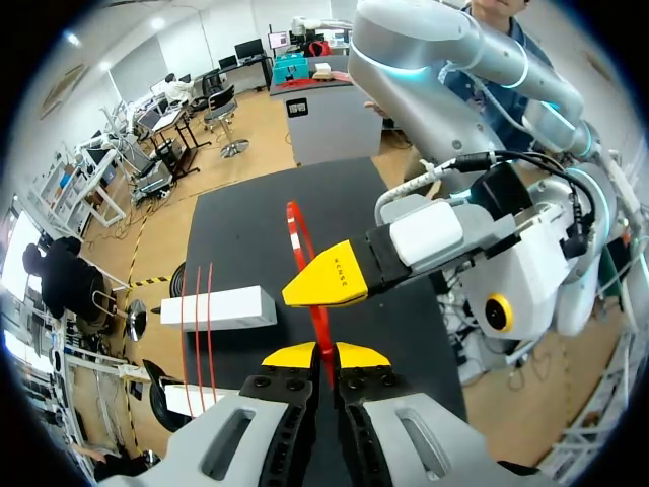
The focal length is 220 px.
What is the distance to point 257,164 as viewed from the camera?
2.02 metres

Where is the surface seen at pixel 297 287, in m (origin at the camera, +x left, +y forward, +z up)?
(0.017, 0.114, -0.020)

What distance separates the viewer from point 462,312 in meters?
1.03

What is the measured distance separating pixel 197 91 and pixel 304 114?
3.70m

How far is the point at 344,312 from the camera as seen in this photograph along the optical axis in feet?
1.61

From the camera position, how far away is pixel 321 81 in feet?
4.20

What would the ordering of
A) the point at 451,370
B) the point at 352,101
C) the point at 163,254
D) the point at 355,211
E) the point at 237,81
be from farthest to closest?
the point at 237,81, the point at 163,254, the point at 352,101, the point at 355,211, the point at 451,370

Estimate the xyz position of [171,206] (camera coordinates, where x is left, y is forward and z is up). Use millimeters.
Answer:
(1701, 1833, 478)

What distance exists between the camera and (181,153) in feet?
7.03

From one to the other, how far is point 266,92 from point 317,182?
12.921 ft

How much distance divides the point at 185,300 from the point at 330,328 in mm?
349

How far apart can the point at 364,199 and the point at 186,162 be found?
2681 millimetres

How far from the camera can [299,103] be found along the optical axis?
132.5 cm

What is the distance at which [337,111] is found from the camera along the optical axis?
1426 mm

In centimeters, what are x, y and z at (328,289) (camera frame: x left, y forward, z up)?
(0.1, 10.4, -1.9)

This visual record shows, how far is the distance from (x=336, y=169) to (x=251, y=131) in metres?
2.37

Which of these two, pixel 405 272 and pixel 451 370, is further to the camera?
pixel 451 370

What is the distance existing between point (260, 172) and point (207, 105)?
1609 mm

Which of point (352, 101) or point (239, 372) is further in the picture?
point (352, 101)

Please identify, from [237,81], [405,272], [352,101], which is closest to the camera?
[405,272]

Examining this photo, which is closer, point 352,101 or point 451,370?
point 451,370

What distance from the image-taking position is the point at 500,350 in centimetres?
72.8

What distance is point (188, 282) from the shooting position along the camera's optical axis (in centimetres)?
54.3
